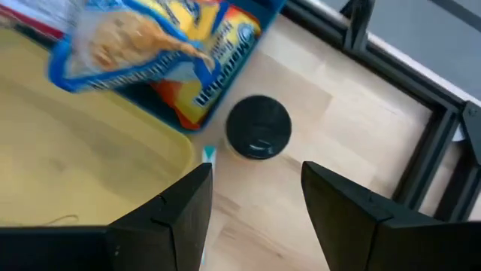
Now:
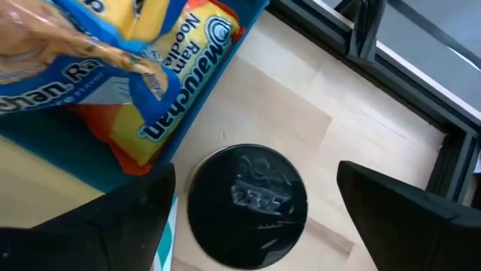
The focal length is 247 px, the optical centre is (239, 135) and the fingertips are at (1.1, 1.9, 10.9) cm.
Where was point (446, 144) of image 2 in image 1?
[433, 119]
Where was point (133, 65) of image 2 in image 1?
[199, 54]
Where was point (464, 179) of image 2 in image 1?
[442, 146]
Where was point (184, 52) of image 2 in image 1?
[223, 48]
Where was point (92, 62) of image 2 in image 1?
[174, 53]
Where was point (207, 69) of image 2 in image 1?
[237, 59]
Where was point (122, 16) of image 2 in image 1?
[187, 27]
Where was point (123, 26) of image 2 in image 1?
[188, 33]
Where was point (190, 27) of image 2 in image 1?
[227, 31]
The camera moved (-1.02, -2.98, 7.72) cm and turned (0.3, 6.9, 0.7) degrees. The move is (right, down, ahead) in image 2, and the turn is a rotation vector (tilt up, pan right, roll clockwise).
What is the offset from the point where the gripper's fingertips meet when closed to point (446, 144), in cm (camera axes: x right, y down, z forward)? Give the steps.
Match in image 1: (433, 119)
Lens distortion: small
Corrected for the turn = (433, 119) rotated by (-0.3, -6.9, -0.7) degrees = (389, 120)
Parallax in x = 389 - 446 = -57 px
Pixels from centre = 389 - 239 = 150 px
Depth = (focal length · move right - pixels from centre · move ahead) / parallax = (247 · (-1.02) - 150 · 7.72) / (-57) = (-251.94 - 1158) / (-57) = -1409.94 / (-57) = 24.7 cm
Right of the camera ≈ 21.1 cm
Down from the camera ≈ 0.9 cm
From the fingertips = (right, down, depth) - fingertips = (21.1, 0.9, 24.7) - (1.1, 1.9, 10.9) = (20.0, -1.0, 13.8) cm
Would closing now pinch that exact spot? no
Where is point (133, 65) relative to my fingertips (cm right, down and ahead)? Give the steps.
Match in image 1: (199, 54)
Lens distortion: small
Corrected for the turn = (199, 54) rotated by (-0.3, -6.9, -0.7) degrees = (167, 54)
Parallax in x = 167 - 133 = 34 px
Pixels from centre = 167 - 239 = -72 px
Depth = (focal length · move right - pixels from centre · move ahead) / parallax = (247 · (-1.02) - (-72) · 7.72) / 34 = (-251.94 - (-555.84)) / 34 = 303.9 / 34 = 8.9 cm
Right of the camera = (x - centre x) · depth / focal length = (133 - 239) · 8.9 / 247 = -3.8 cm
Down from the camera = (y - centre y) · depth / focal length = (65 - 135) · 8.9 / 247 = -2.5 cm
From the fingertips = (right, down, depth) - fingertips = (-3.8, -2.5, 8.9) - (1.1, 1.9, 10.9) = (-4.9, -4.4, -2.0) cm
Would closing now pinch that exact spot? no
